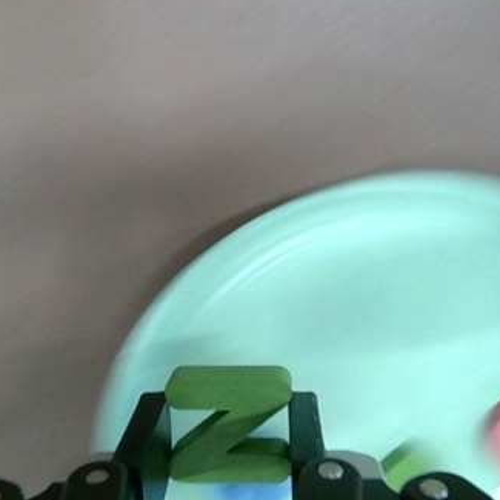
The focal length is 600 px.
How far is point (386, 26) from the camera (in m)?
0.198
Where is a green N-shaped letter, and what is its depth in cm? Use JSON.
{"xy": [243, 396], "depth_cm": 15.0}
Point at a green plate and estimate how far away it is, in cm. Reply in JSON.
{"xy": [414, 297], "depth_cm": 21.2}
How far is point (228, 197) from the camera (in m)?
0.207
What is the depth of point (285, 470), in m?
0.151
